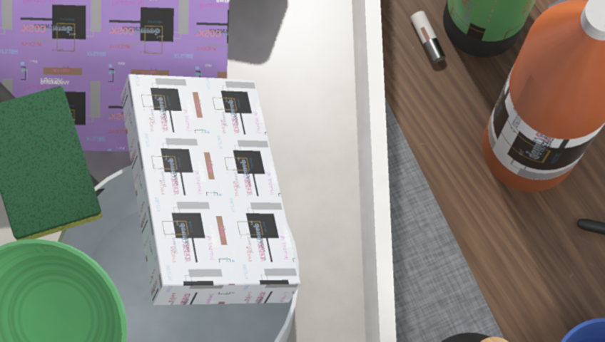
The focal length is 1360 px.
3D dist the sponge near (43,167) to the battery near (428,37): 39 cm
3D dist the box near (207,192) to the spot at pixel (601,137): 41 cm
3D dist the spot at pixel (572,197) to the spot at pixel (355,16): 26 cm
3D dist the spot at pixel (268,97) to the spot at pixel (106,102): 16 cm
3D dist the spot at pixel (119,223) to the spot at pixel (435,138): 30 cm
